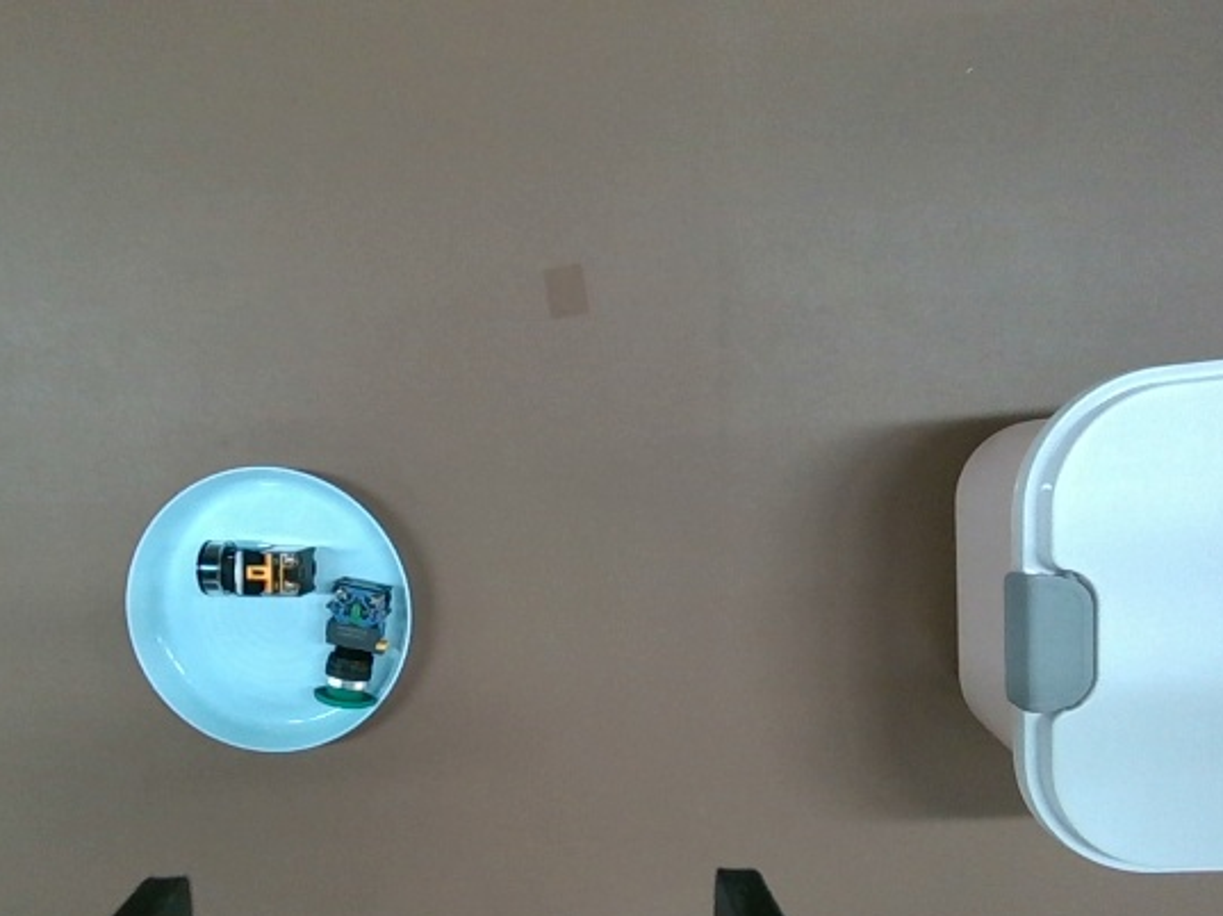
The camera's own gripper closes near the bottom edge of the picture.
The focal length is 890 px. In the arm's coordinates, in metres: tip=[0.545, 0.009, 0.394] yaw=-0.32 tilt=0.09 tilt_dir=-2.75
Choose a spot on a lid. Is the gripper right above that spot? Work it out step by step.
Lid: at (1123, 598)
Where the gripper would land: (542, 561)
Gap right in the image ≈ 0.268 m
Gap up in the image ≈ 0.003 m
Image right, in the arm's axes = (cos(yaw), sin(yaw)) = (cos(-0.32), sin(-0.32)) = (0.949, -0.315)
Image up, in the arm's axes = (-sin(yaw), cos(yaw)) = (0.315, 0.949)
Move = gap right · image right + gap up · image up = 0.268 · (0.949, -0.315) + 0.003 · (0.315, 0.949) = (0.255, -0.082) m
Target = tip + move = (0.545, 0.009) + (0.255, -0.082) = (0.800, -0.073) m
Length of the move = √(0.255² + (-0.082)²) = 0.268 m
Lined up (within 0.02 m)? 0.268 ≥ 0.02, so no
